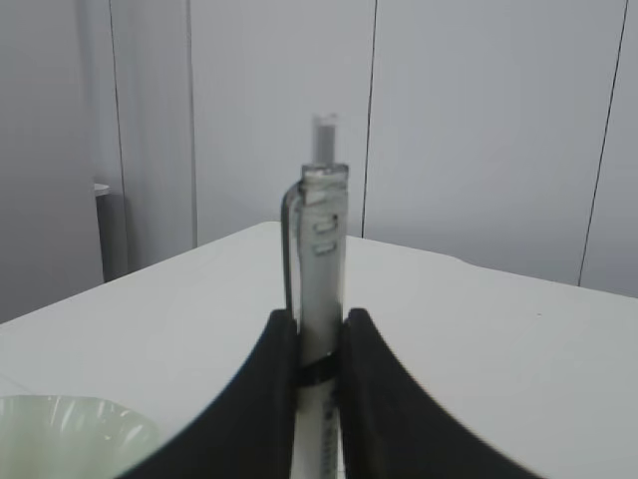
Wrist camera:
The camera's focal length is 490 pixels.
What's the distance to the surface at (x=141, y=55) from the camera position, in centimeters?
119.7 cm
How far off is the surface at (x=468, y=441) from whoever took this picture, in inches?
2.6 in
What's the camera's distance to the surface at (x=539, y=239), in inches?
32.9 in
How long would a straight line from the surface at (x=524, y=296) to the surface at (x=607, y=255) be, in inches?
8.1 in
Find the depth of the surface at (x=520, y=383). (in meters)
0.494 m
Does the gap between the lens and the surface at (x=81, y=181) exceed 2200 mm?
nope
